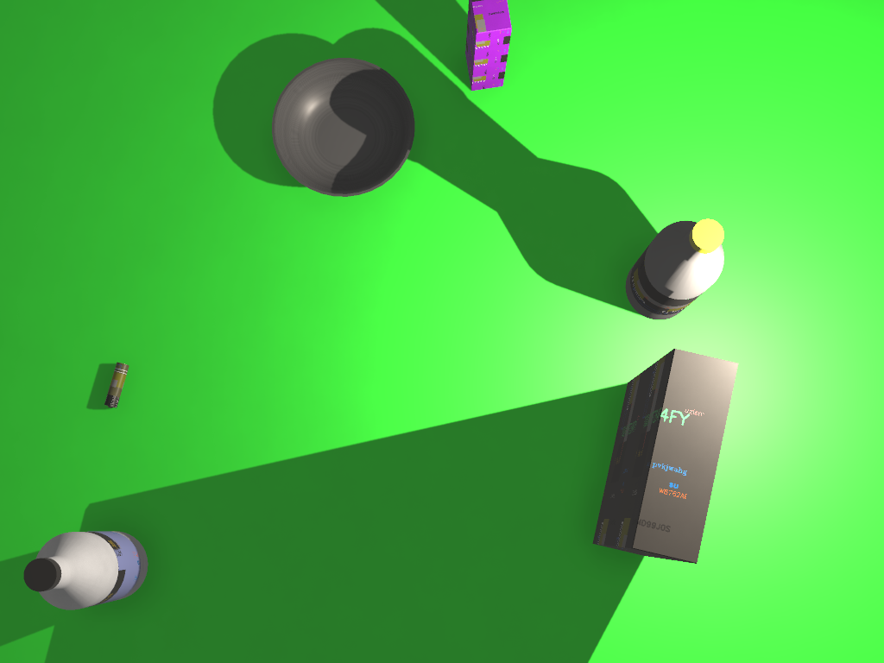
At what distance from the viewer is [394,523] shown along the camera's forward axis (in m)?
1.605

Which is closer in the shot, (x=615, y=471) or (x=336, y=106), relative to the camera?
(x=615, y=471)

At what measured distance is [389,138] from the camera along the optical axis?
165.4 centimetres

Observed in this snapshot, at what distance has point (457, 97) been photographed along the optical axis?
5.483 feet

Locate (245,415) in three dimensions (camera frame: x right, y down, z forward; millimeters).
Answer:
(-222, 95, 1621)

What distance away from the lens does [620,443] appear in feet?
5.122

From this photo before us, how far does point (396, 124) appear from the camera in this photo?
164.8 cm

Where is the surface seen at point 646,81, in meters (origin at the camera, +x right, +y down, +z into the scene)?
(0.239, -0.292, 1.675)

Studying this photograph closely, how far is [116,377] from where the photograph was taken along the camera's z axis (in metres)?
1.611

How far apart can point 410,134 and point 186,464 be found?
450mm

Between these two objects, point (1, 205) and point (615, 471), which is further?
point (1, 205)

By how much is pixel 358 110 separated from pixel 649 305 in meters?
0.407

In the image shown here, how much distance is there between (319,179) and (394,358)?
0.223m

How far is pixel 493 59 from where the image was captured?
1.571 meters

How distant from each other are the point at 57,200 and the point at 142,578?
44.4 cm

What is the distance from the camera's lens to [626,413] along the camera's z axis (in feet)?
5.153
